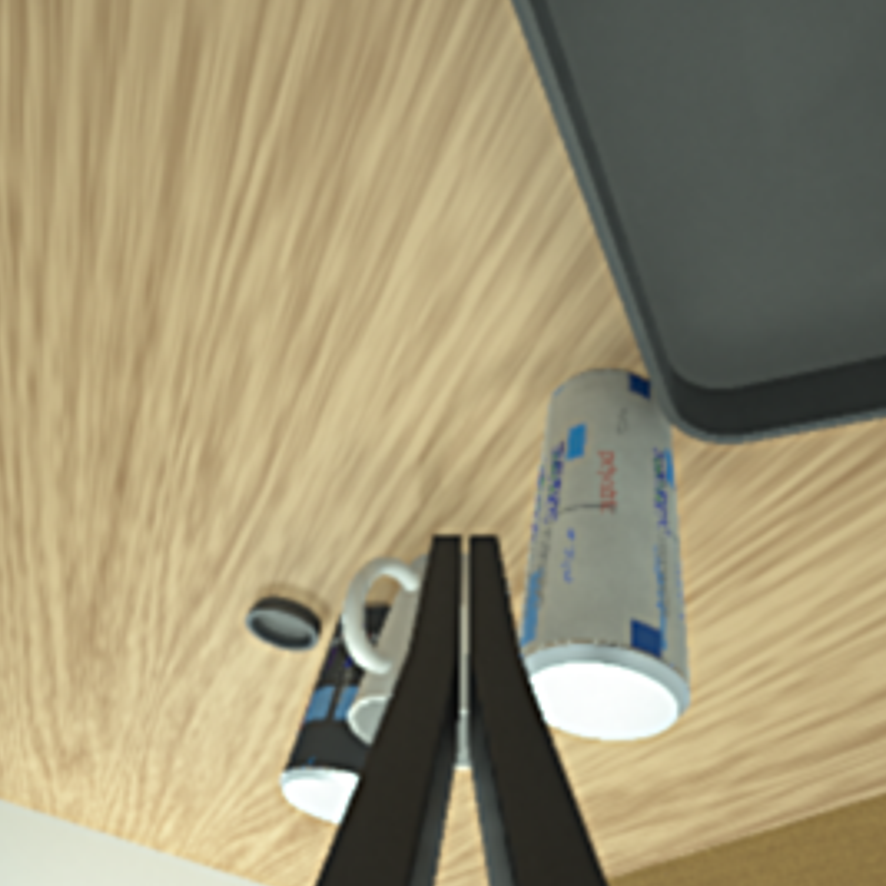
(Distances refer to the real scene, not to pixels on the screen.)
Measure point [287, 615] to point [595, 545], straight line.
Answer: Approx. 0.30 metres.
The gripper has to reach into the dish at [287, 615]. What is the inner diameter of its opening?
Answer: Approx. 0.04 metres.
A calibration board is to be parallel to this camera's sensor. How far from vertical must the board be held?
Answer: Approx. 44°.
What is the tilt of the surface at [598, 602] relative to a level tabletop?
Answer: Approx. 90°.
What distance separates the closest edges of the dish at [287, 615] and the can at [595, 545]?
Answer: Approx. 0.25 metres.
